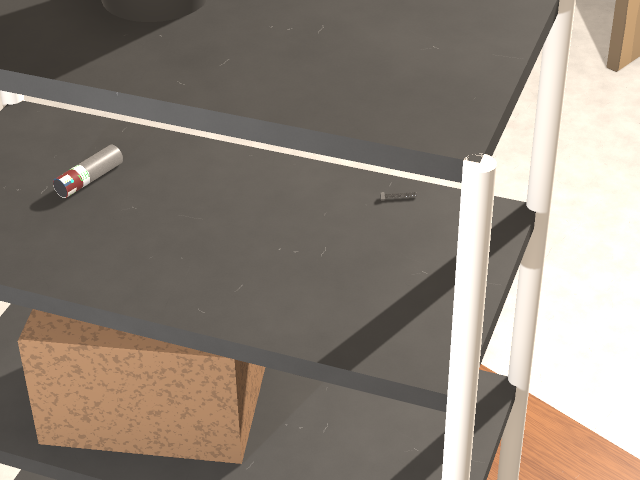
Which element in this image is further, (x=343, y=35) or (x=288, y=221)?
(x=288, y=221)

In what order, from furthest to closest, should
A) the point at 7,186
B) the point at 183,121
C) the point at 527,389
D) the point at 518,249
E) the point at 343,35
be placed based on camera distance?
the point at 527,389, the point at 7,186, the point at 518,249, the point at 343,35, the point at 183,121

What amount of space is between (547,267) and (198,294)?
7.371 ft

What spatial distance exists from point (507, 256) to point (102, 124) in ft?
1.004

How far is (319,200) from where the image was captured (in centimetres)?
86.9

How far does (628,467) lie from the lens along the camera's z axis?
52.08 inches

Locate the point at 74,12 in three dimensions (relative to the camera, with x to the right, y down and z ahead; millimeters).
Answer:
(-137, -127, 749)

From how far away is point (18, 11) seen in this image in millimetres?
751

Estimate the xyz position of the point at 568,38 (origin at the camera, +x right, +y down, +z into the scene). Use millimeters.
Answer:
(144, -117, 781)

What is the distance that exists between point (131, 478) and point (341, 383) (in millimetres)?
208

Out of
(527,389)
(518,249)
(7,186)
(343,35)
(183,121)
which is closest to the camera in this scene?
(183,121)

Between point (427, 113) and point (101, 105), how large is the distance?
0.168 metres

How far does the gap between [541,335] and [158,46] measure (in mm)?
2170

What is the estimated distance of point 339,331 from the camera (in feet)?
2.530

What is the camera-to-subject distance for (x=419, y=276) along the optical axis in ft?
2.653

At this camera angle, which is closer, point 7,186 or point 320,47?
point 320,47

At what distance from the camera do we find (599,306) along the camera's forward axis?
2.866 m

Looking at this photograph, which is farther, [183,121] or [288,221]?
[288,221]

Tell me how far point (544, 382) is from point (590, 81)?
116.2cm

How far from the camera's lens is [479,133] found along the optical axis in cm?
65.1

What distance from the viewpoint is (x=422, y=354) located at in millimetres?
755

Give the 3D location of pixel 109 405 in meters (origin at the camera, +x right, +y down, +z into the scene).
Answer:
(-0.138, 0.108, 0.881)

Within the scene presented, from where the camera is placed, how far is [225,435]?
2.899 feet
